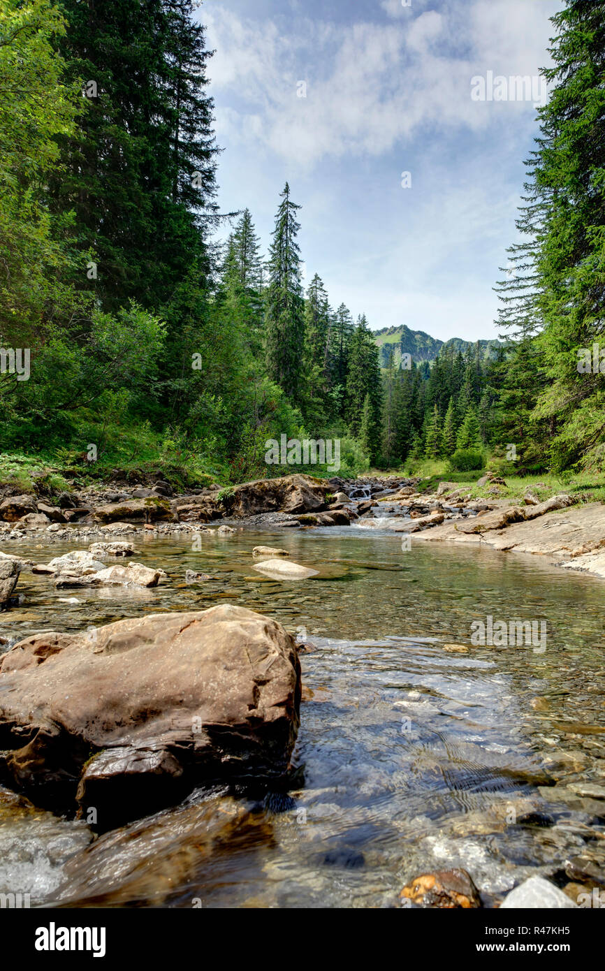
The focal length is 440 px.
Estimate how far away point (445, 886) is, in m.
1.769
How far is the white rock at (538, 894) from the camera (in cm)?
174.4
